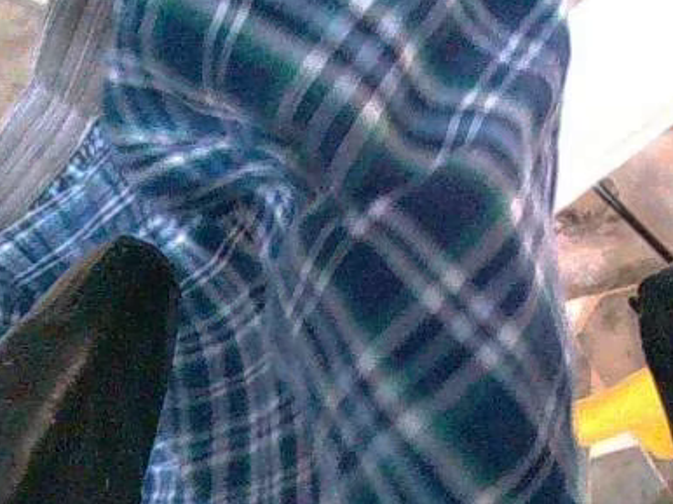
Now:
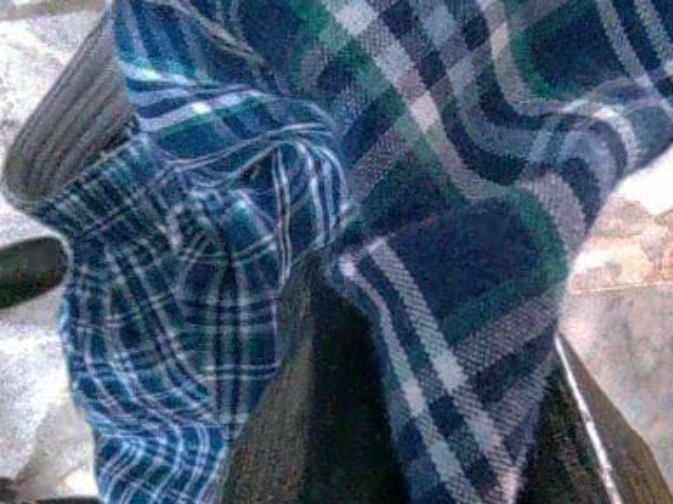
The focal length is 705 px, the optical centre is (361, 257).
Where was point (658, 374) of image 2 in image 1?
hidden
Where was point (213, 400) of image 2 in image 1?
hidden
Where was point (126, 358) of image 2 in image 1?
hidden
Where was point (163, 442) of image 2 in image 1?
out of view
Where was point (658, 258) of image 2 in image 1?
hidden
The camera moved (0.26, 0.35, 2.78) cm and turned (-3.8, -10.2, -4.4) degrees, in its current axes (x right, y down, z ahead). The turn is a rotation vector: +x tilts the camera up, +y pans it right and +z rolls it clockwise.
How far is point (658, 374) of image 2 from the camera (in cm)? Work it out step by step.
Same point in image 1: hidden, so can't triangulate
Depth by eye ≈ 93.2 cm
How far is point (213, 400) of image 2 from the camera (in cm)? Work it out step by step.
Same point in image 1: hidden, so can't triangulate
Depth by eye ≈ 15.3 cm
